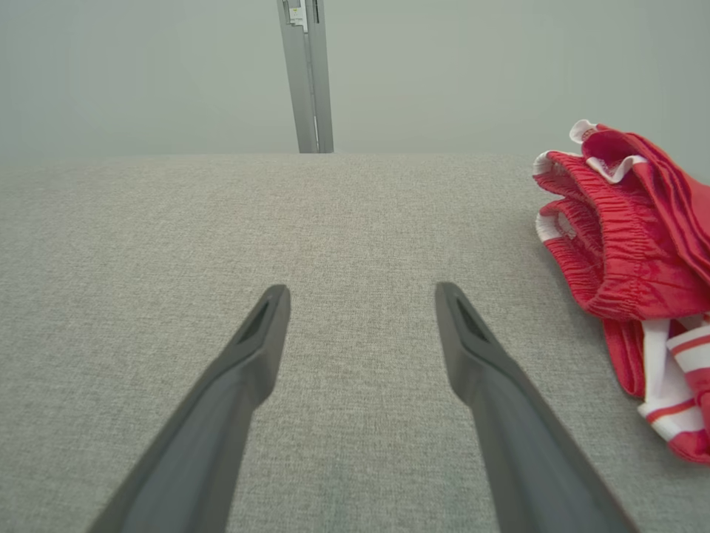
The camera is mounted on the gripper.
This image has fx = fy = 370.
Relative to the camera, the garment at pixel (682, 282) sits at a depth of 16 centimeters.
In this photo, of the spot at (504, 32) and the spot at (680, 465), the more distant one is the spot at (504, 32).
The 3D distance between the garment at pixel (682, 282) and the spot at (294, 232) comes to 23 centimeters.
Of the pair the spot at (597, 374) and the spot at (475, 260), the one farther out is the spot at (475, 260).
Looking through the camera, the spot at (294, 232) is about 28 centimeters away.
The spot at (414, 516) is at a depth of 14 centimeters.
